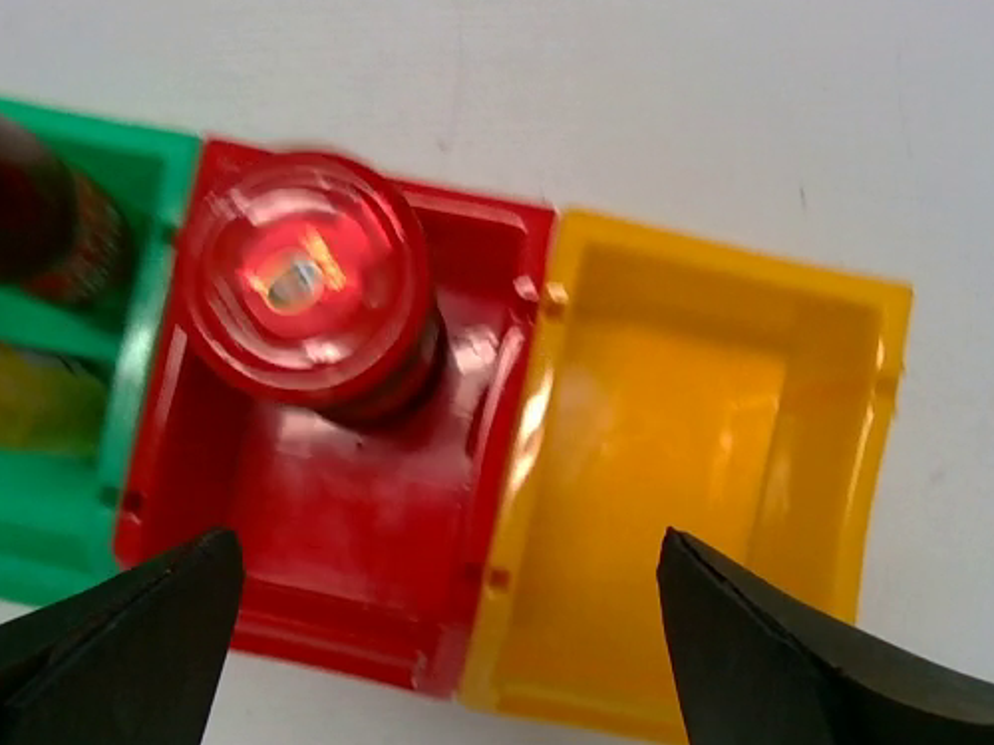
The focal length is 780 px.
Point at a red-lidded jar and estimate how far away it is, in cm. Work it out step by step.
Pixel: (311, 306)
Edge pixels: (283, 401), (362, 166)
Size in the image = √((362 − 283)² + (401 − 166)²) = 248 px
Physical size ≈ 6.3 cm
Distance from the camera = focal length × physical size ÷ size in the image = 780 × 6.3 ÷ 248 = 19.8 cm
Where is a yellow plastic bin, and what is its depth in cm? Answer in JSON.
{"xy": [712, 382], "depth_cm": 32.9}
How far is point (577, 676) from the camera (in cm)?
31.4
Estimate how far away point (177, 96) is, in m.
0.337
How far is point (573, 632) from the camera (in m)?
0.327
